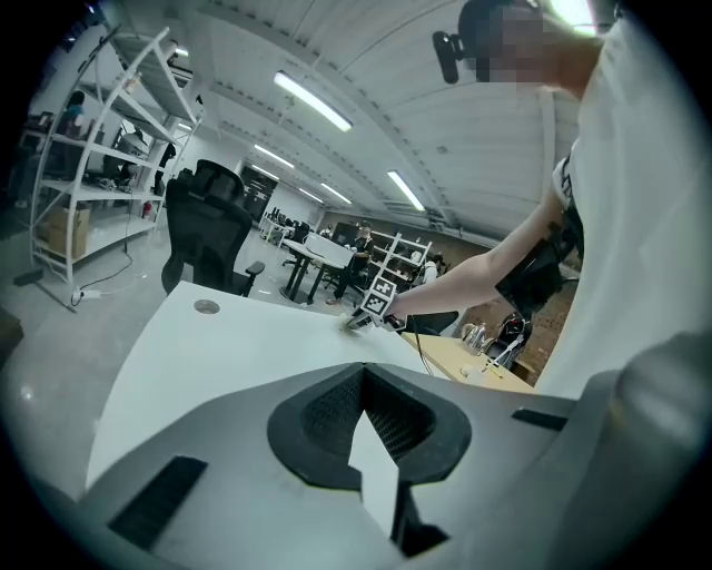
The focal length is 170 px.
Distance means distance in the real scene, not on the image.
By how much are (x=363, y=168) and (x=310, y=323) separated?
13.527 ft

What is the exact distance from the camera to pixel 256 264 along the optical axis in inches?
42.45

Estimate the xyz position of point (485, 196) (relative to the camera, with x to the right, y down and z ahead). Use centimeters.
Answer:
(212.6, -144.4, 227.5)

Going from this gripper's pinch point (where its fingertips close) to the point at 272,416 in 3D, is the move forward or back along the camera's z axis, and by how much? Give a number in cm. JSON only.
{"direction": "back", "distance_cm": 5.3}

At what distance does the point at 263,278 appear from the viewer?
2.515 meters

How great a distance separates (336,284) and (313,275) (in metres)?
0.657

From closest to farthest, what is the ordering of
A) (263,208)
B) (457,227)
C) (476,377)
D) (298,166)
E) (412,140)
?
1. (476,377)
2. (412,140)
3. (457,227)
4. (298,166)
5. (263,208)

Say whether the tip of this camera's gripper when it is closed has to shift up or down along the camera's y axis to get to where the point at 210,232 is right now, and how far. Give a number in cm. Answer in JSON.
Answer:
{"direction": "up", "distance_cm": 28.0}

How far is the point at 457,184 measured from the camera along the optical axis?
7.956 feet

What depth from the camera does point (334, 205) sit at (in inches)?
211.42

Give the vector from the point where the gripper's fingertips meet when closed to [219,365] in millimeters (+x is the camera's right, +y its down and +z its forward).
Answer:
(-228, 79, 93)

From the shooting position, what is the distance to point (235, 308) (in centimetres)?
35.2

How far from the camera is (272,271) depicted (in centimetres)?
299.9

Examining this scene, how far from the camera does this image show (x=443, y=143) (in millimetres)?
1752

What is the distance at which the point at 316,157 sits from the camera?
12.158ft

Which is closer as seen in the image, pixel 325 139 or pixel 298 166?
pixel 325 139

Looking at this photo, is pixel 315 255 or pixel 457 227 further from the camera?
pixel 457 227

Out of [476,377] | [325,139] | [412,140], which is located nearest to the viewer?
[476,377]

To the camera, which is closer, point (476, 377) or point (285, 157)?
point (476, 377)

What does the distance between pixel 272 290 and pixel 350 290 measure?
2.471 m

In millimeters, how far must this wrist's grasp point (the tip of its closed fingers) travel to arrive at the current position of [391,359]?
447

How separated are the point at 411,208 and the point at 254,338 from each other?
15.141ft

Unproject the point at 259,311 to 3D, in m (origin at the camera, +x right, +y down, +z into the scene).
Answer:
(-0.265, 0.078, 0.404)

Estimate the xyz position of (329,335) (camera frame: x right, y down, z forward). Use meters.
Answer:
(-0.087, 0.157, 0.472)

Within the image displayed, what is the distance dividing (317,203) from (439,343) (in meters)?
5.854

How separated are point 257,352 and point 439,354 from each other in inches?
31.13

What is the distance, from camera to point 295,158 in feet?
13.729
